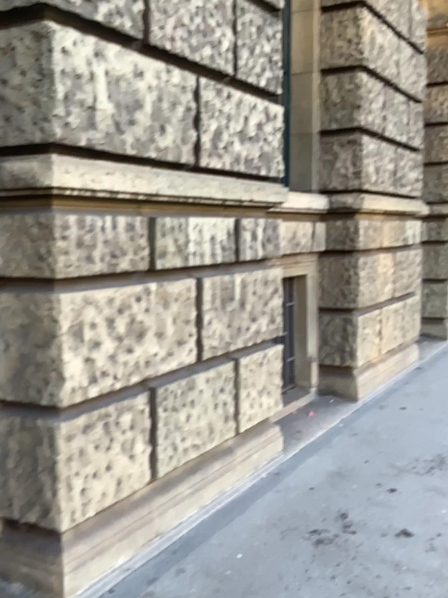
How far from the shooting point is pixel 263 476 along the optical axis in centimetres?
436

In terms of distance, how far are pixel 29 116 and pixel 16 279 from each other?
64 centimetres

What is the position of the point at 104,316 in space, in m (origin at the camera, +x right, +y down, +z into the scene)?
(-0.51, 0.08, 3.05)

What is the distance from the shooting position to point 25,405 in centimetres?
291

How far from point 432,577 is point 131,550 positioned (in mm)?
1325

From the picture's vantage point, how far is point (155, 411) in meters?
3.45

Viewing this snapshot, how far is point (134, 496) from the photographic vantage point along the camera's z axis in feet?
11.0

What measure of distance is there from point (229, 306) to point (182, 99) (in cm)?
119

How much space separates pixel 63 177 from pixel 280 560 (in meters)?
1.94

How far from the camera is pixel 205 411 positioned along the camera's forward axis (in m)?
3.91

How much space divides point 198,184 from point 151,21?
32.4 inches

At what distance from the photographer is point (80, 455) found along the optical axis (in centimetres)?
298

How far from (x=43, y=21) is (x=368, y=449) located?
3447 millimetres

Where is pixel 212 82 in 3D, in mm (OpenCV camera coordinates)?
(-61, -1136, 3818)

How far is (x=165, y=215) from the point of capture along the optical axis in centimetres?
349

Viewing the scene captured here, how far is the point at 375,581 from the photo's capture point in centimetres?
314

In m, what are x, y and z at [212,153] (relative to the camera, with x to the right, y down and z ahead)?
(-0.06, -0.77, 3.85)

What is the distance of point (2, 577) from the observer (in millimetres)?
2935
